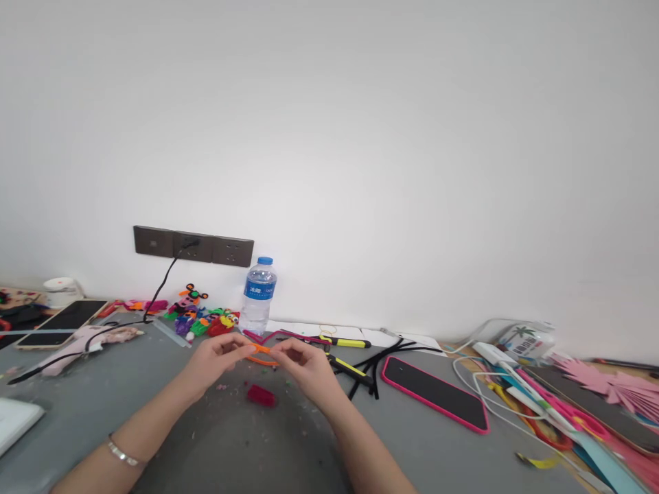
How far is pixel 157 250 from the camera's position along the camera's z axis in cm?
38.4

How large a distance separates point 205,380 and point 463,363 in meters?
0.552

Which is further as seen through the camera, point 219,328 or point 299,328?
point 299,328

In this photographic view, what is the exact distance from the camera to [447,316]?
75.7cm

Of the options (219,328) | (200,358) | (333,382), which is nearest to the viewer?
(200,358)

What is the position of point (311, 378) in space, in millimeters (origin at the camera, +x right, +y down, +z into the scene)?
(-24, 235, 292)

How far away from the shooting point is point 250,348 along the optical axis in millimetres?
300

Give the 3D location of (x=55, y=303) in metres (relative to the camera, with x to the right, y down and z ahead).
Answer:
(-0.621, 0.177, 0.342)

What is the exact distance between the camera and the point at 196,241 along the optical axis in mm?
391

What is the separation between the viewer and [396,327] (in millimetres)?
623

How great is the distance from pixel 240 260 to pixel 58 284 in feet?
1.481

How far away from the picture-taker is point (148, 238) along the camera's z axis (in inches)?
14.49

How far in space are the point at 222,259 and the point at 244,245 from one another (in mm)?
66

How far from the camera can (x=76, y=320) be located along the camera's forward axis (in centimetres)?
39.3

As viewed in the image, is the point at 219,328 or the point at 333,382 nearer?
the point at 333,382

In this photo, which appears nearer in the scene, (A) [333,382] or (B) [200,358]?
(B) [200,358]

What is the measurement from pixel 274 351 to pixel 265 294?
0.143m

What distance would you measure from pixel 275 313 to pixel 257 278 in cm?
19.4

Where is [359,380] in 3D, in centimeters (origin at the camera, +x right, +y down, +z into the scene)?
(4.9, 31.6, 40.9)

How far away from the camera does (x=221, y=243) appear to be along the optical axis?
1.320 feet

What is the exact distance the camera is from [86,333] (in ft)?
0.950

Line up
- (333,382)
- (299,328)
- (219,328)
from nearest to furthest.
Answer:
(333,382)
(219,328)
(299,328)

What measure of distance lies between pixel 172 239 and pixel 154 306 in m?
0.224
